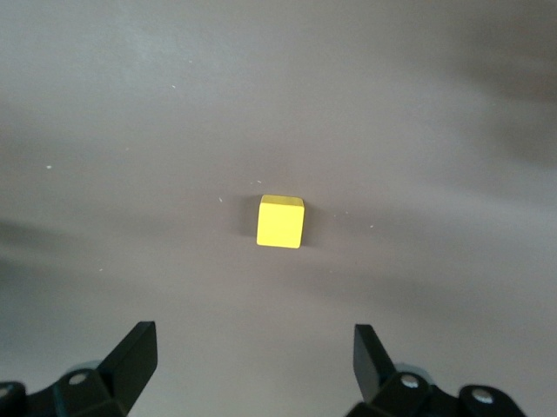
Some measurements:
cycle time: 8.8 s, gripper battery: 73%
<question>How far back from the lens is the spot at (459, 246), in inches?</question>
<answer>16.8 inches</answer>
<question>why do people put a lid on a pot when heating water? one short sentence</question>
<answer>The lid traps heat so the water boils faster.</answer>
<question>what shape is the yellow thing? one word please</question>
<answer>cube</answer>
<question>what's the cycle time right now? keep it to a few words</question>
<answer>8.8 seconds</answer>
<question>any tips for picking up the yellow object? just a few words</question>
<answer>grip it gently on opposite sides</answer>
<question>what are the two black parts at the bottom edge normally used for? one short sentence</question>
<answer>They're gripper fingers, used for grasping and holding things.</answer>
